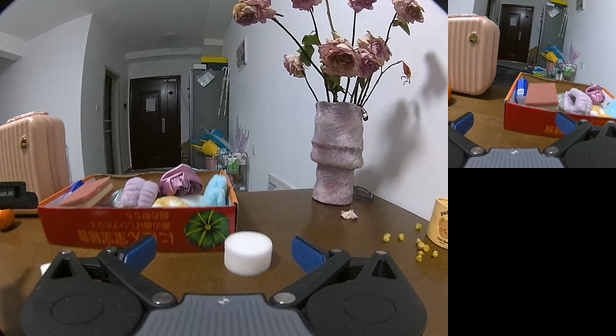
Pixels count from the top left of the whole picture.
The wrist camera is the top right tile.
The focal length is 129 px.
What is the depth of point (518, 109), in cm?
23.8
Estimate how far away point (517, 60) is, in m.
4.709
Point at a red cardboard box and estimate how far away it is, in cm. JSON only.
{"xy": [533, 119], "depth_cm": 24.1}
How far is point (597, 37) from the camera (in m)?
1.226
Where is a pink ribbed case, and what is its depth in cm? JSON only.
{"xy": [455, 56], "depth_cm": 33.0}
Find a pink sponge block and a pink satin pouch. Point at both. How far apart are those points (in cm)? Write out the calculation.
Pink sponge block: pixel (541, 94), depth ~ 28.1 cm
Pink satin pouch: pixel (595, 92), depth ~ 30.9 cm
Gap in the image plane ~ 16.7 cm
Depth gap = 30.9 - 28.1 = 2.8 cm
Total distance = sqrt(gap in the image plane**2 + depth gap**2) = sqrt(16.7**2 + 2.8**2) = 16.9 cm
